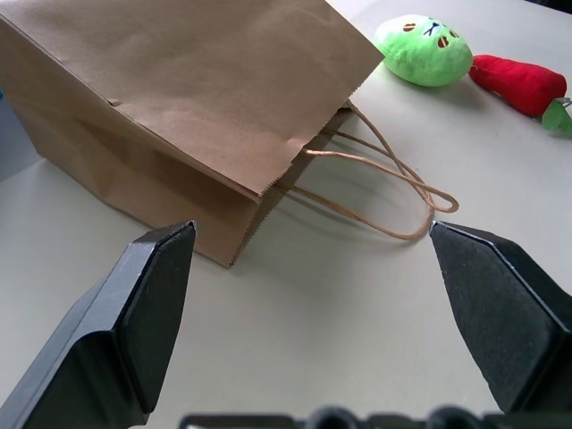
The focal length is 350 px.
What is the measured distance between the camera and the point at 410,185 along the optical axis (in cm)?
26.2

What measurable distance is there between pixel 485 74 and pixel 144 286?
406 mm

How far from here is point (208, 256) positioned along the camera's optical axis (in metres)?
0.201

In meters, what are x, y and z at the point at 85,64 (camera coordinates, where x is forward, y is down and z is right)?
(0.162, -0.072, -0.093)

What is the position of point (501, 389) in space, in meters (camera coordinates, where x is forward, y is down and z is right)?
(0.072, 0.036, 0.046)

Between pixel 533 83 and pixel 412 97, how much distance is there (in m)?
0.112

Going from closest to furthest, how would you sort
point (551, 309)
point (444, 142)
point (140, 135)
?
1. point (551, 309)
2. point (140, 135)
3. point (444, 142)

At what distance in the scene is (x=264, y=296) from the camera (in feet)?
0.631

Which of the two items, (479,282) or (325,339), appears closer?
(479,282)

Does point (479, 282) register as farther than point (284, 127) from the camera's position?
No

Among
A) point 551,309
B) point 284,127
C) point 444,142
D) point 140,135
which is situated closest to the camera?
point 551,309

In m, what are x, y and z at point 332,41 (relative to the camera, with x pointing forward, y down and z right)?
(0.253, -0.128, 0.036)

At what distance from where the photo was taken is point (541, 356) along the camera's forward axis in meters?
0.062

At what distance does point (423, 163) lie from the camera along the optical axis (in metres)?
0.279

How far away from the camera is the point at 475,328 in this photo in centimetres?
8.2

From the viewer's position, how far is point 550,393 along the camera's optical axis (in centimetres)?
6.2

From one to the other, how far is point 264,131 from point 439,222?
0.116 metres

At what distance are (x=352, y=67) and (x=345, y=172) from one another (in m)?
0.077

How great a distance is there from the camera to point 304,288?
0.199m

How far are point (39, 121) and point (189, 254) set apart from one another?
164mm

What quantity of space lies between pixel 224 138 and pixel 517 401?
0.152 m

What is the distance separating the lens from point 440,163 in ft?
0.924
